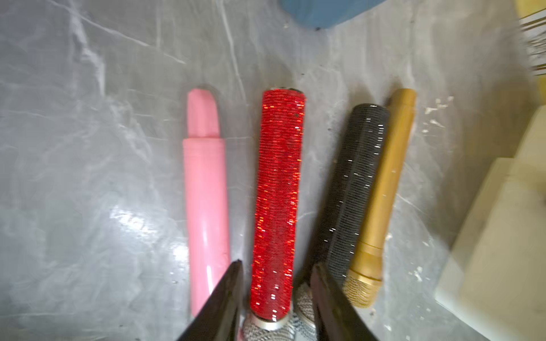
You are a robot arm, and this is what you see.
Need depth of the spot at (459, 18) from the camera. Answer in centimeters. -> 27.2
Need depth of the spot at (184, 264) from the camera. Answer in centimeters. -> 17.4
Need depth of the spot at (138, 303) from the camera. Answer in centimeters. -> 16.4
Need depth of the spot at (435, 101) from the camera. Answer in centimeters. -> 27.2
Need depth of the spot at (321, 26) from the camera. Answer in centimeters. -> 18.8
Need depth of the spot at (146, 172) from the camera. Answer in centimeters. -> 15.6
